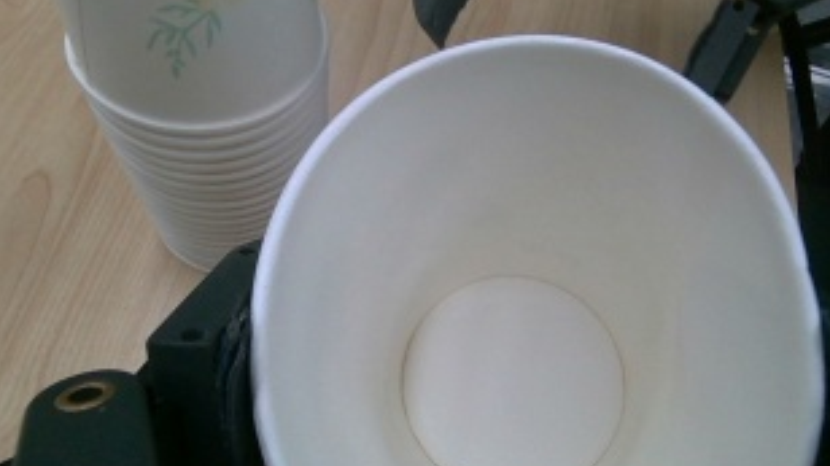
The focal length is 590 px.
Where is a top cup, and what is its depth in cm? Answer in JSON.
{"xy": [192, 14], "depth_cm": 13.0}
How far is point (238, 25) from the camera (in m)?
0.136
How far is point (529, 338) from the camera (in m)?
0.124
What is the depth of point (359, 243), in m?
0.092
